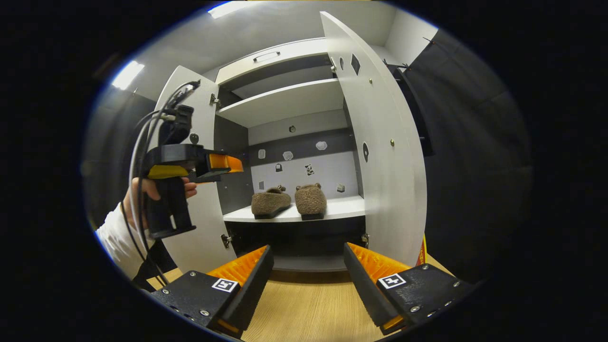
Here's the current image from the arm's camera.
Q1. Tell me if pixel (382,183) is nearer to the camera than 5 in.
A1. no

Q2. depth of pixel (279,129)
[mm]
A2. Around 722 mm.

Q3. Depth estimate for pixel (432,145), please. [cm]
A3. About 63.9 cm.

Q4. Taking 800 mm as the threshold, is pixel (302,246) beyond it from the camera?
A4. no

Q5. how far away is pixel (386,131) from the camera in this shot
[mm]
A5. 161 mm or so.

